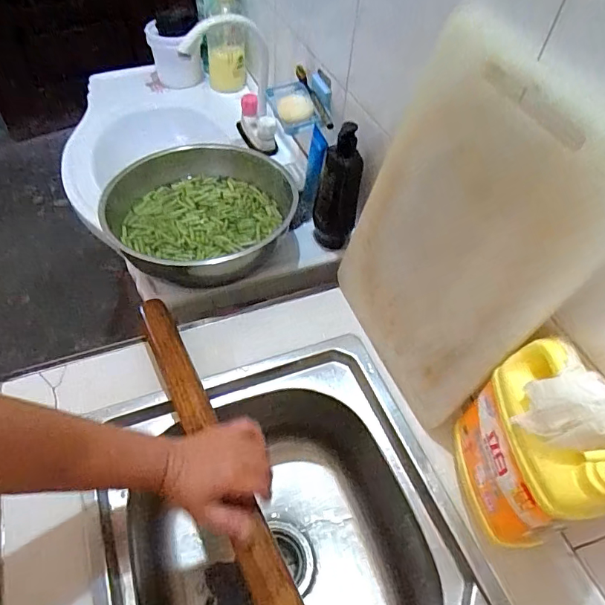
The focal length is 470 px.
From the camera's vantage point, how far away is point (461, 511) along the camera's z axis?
21.56 inches

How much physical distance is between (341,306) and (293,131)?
1.098 feet

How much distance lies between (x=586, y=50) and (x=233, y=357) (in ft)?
1.664

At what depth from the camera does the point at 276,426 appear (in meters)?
0.728

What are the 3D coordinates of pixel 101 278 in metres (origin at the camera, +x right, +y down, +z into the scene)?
(-0.789, -0.096, 1.793)

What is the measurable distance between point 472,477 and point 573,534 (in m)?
0.131

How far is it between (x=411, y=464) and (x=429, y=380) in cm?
11.0

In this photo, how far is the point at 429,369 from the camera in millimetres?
590

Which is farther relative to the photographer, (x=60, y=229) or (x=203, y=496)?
(x=60, y=229)

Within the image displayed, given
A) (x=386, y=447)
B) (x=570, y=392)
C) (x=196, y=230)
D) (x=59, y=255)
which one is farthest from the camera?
(x=59, y=255)

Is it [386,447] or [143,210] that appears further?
[143,210]

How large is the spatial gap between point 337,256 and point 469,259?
1.114 feet

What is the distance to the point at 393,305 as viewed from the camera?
63.4 cm

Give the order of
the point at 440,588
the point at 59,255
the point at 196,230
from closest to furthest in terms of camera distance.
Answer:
1. the point at 440,588
2. the point at 196,230
3. the point at 59,255

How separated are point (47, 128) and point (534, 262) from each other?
2502 mm

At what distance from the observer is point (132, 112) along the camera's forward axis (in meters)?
1.137

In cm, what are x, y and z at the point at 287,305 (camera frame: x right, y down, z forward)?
(-2.5, 0.5, 73.0)

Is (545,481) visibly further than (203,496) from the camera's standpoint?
No

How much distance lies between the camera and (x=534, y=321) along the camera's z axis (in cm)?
44.4

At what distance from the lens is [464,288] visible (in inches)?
20.18

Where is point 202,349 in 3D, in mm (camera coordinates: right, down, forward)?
(-144, 67, 661)

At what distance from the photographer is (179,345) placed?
62.1 cm

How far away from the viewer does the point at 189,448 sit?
0.486 m
